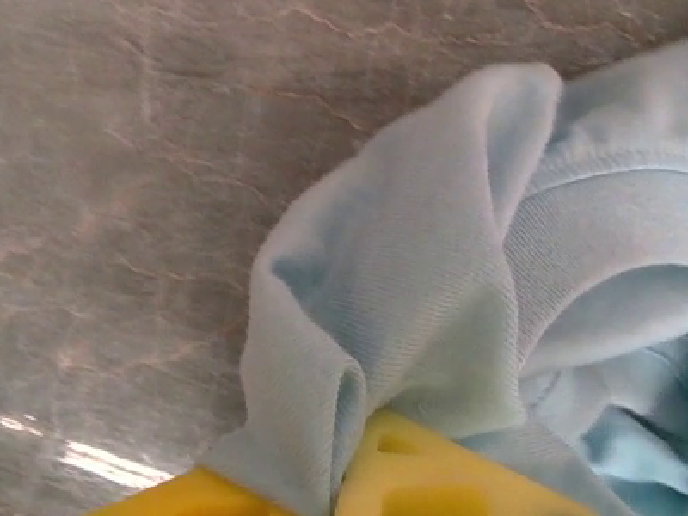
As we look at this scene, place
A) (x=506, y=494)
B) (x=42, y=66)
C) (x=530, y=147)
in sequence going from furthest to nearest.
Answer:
(x=42, y=66) → (x=530, y=147) → (x=506, y=494)

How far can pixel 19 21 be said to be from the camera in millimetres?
166

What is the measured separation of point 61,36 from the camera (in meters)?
0.169

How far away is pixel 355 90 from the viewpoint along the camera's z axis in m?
0.190

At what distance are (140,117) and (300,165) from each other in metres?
0.046

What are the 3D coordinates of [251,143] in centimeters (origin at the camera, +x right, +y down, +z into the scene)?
(-2.6, -3.2, 18.8)

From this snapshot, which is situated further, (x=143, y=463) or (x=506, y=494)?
(x=143, y=463)

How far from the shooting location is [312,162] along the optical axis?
0.193 meters

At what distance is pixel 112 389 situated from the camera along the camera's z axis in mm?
197

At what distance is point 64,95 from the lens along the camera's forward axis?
173 millimetres

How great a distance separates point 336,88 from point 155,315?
3.27 inches

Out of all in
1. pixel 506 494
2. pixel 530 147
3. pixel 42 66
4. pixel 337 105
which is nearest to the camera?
pixel 506 494

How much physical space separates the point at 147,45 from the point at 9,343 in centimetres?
9.1

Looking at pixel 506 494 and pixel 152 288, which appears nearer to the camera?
pixel 506 494

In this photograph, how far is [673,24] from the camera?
0.681ft

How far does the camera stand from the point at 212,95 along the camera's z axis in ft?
0.596

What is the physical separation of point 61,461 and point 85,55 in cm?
11.7

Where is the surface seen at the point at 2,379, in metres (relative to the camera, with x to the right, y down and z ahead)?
(-0.096, 0.034, 0.189)

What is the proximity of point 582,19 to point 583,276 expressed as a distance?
92mm

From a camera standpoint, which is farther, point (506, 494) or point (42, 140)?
point (42, 140)

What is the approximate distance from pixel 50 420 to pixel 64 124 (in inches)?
3.36

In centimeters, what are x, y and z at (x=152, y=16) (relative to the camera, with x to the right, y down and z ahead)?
(-5.1, -6.4, 17.3)

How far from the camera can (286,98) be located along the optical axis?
187mm
